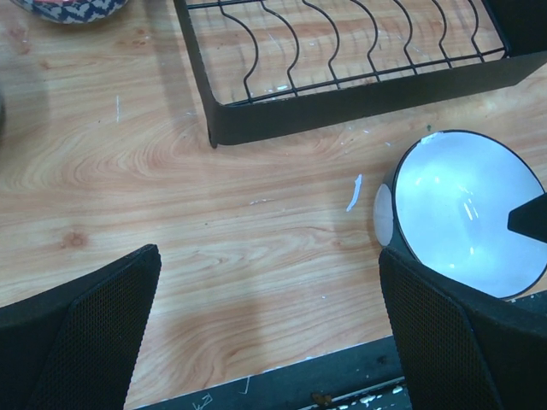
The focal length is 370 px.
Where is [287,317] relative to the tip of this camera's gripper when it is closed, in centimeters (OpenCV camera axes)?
(1.3, 6.0, 11.2)

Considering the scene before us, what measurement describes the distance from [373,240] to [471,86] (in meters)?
0.15

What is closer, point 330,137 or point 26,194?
point 26,194

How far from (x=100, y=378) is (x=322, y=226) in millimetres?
205

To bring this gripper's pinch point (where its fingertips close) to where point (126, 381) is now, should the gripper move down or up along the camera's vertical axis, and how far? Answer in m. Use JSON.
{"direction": "down", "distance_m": 0.037}

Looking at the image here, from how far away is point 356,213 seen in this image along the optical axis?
0.29 m

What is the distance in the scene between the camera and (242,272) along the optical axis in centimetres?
26.4

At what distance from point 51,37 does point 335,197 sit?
0.26m

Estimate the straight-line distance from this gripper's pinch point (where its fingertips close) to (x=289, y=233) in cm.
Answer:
12.9

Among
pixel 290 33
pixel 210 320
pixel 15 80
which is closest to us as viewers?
pixel 210 320

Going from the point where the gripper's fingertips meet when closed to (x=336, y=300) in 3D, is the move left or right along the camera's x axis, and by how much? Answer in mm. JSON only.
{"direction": "right", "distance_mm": 48}

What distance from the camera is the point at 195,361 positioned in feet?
0.80

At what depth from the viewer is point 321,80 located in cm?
31.6

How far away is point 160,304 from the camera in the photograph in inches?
9.80

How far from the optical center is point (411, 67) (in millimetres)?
321

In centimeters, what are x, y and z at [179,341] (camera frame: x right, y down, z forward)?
(-6.3, 9.1, 24.5)

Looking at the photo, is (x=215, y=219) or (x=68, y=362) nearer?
(x=68, y=362)

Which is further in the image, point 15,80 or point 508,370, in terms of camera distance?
point 15,80

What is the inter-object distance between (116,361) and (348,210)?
21.4 cm

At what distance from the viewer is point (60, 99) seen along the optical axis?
276mm

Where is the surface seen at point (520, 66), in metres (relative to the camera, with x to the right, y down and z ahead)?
(0.192, -0.108, 0.287)

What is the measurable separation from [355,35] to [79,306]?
330 millimetres

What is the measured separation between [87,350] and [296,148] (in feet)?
0.76

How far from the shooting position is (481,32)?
366 mm

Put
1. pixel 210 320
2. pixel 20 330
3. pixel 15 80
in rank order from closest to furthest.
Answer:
pixel 20 330, pixel 210 320, pixel 15 80

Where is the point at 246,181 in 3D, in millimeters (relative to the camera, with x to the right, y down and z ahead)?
(-21, -18, 283)

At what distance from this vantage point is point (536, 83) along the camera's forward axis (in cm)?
36.0
